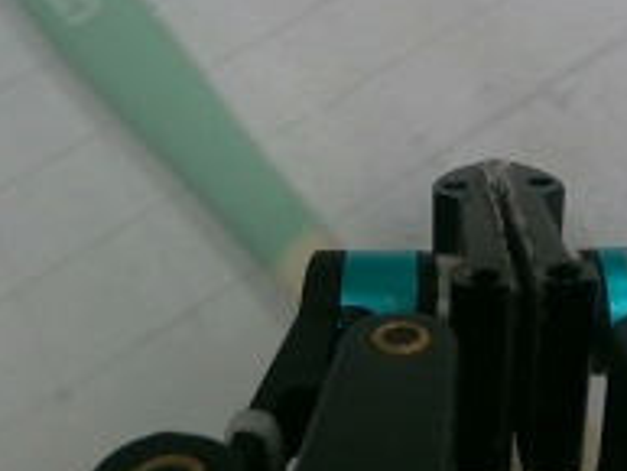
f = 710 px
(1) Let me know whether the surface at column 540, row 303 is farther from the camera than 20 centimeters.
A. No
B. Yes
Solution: A. No
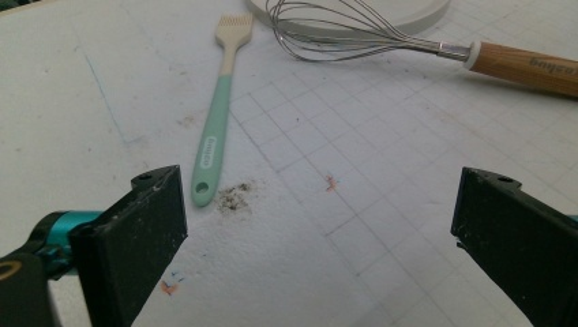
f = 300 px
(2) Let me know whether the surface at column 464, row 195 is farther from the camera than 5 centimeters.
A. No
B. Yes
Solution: B. Yes
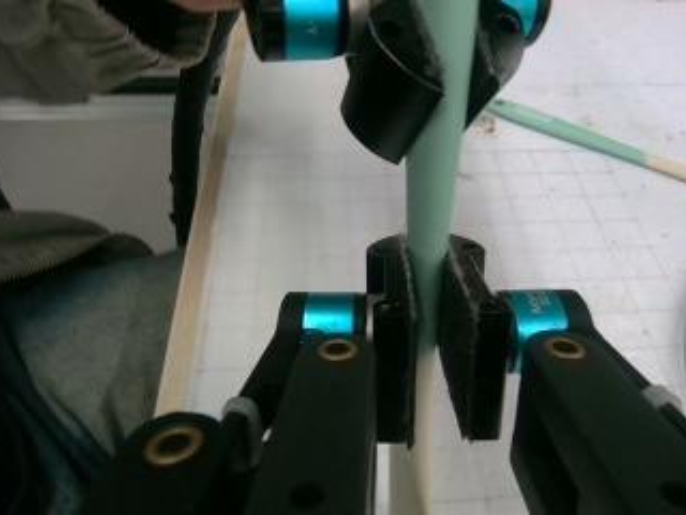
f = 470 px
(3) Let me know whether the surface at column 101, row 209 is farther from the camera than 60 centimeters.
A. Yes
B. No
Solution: A. Yes
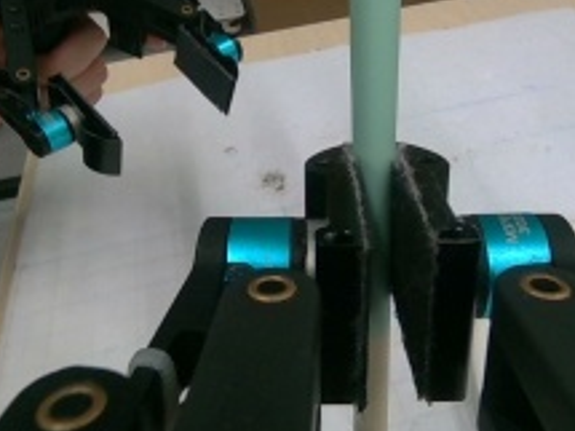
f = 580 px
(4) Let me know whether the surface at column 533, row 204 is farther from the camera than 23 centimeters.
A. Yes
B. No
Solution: A. Yes
